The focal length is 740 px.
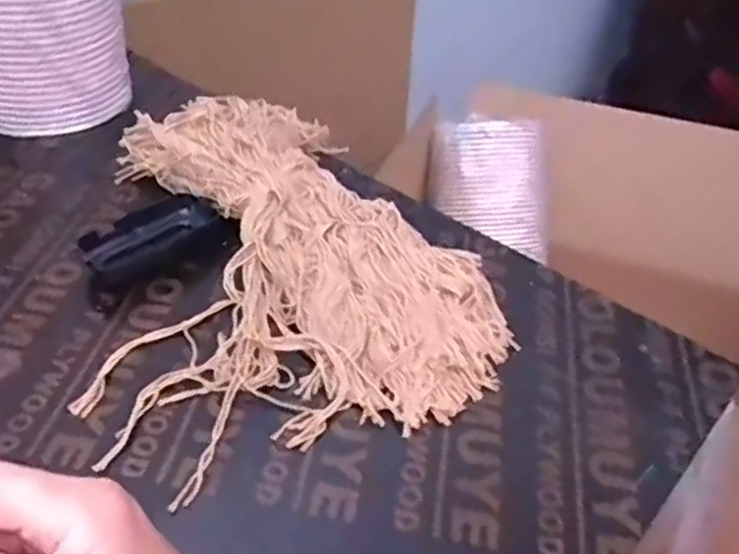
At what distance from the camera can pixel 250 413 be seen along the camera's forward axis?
0.481 metres

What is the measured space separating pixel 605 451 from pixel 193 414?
0.864 feet

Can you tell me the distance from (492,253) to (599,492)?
0.753 ft

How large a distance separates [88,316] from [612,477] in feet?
1.244

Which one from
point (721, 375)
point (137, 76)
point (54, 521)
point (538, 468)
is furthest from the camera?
point (137, 76)

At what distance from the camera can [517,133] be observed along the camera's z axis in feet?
3.567

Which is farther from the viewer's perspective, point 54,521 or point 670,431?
point 670,431

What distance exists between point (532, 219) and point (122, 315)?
0.734 metres

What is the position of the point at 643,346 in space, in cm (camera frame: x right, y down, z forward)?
(20.0, 5.1, 54.6)

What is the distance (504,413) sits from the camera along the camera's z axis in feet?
1.627

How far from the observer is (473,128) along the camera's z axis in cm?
110.8

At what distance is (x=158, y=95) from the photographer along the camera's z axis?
0.828 m

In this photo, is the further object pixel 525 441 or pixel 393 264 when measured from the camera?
pixel 393 264

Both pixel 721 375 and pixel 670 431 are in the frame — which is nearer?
pixel 670 431

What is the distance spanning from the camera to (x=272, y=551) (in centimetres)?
41.0

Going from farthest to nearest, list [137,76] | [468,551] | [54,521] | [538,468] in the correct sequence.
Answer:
[137,76] → [538,468] → [468,551] → [54,521]

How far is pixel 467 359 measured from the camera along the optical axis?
50.7cm

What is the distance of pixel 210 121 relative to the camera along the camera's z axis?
670mm

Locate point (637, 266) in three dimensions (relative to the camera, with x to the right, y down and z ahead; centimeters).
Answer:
(45.0, -1.8, 125.6)

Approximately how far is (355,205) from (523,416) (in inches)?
8.27

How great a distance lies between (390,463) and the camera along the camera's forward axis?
0.461 m

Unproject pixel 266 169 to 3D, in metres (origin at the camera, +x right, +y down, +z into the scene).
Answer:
(-0.086, -0.090, 0.618)

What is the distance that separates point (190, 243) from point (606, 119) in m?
0.760
